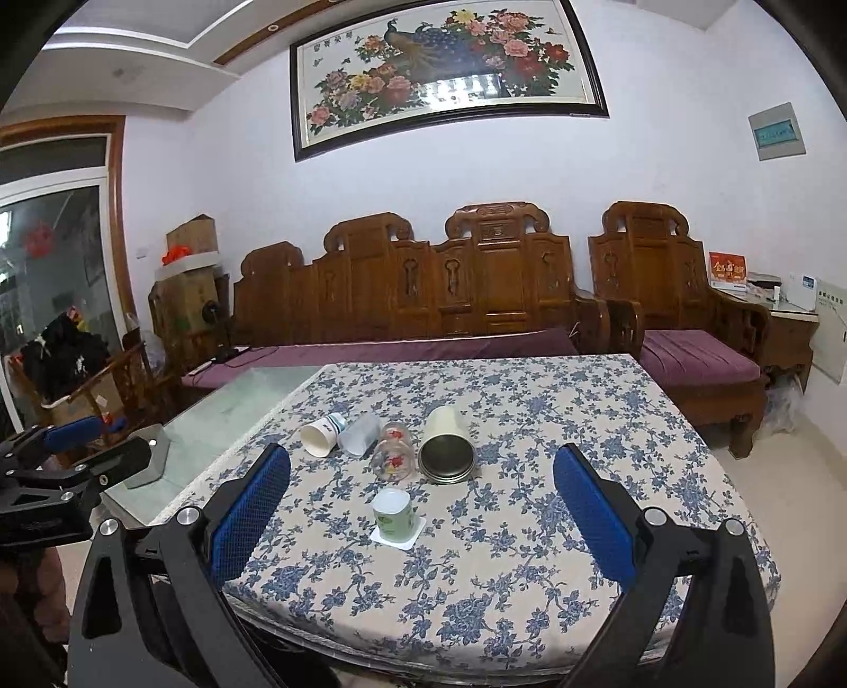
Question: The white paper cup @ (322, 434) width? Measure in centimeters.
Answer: 6.6

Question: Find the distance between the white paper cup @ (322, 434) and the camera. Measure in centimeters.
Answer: 57.8

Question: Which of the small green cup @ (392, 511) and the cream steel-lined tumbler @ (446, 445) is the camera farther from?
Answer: cream steel-lined tumbler

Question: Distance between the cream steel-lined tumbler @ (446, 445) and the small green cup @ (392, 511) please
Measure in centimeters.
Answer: 16.2

